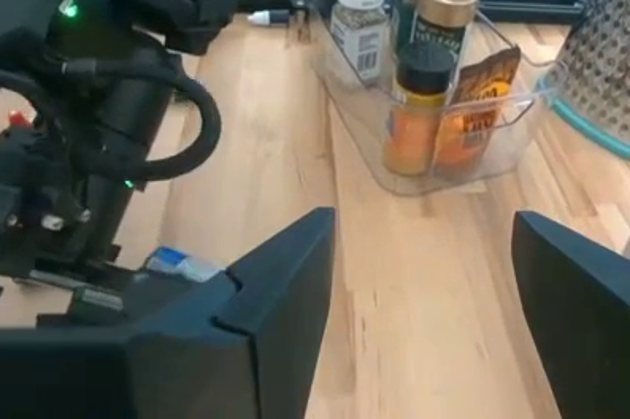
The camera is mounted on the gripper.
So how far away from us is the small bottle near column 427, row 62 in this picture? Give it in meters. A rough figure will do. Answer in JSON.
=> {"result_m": 0.40}
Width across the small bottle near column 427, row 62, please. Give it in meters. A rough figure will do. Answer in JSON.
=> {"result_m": 0.03}
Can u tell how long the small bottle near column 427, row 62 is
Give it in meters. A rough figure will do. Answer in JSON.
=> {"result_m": 0.11}
